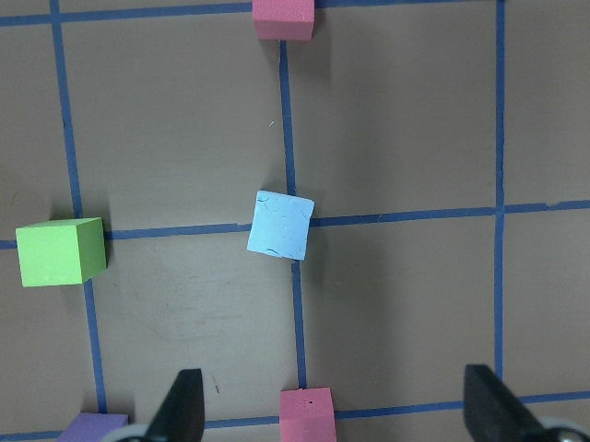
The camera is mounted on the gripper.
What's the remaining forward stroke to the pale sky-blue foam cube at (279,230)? 273 mm
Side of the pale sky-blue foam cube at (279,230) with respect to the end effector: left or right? left
